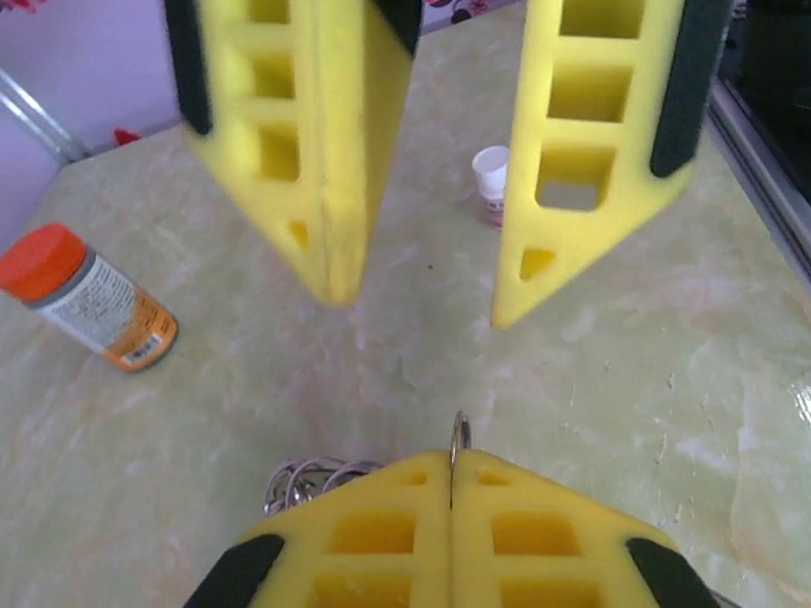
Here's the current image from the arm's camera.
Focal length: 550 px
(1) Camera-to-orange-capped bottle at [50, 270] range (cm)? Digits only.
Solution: 33.0
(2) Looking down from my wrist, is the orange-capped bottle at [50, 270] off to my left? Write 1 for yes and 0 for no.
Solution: 1
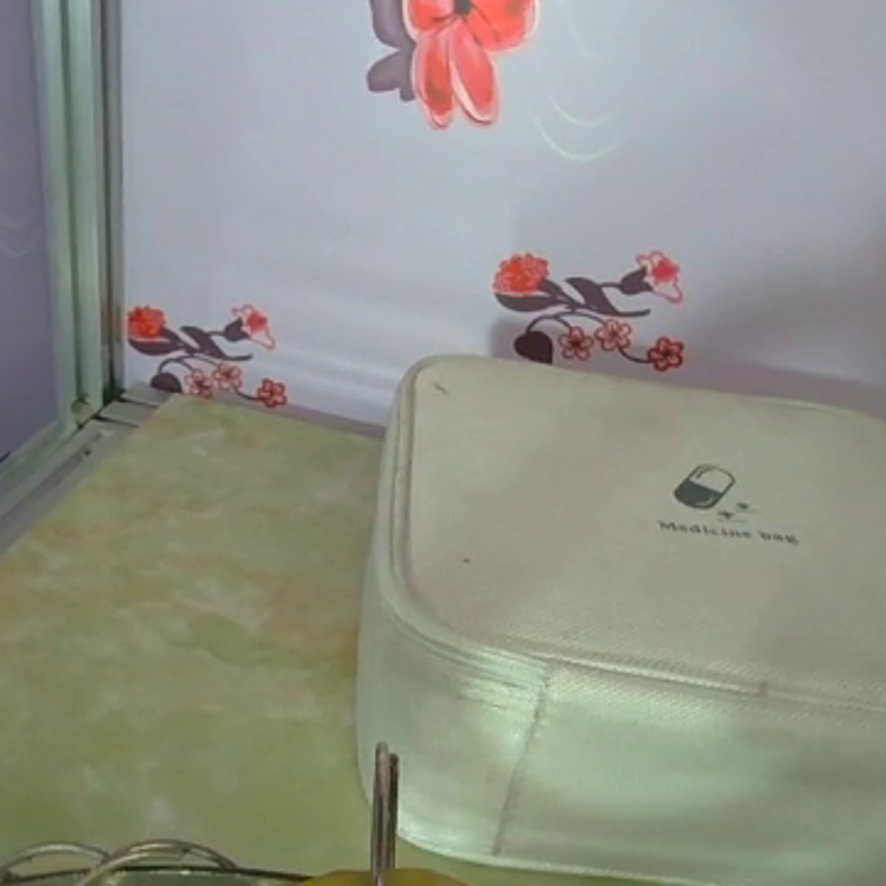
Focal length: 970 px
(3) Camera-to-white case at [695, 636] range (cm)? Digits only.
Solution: 30.8
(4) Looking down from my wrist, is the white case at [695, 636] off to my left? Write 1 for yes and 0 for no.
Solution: 0
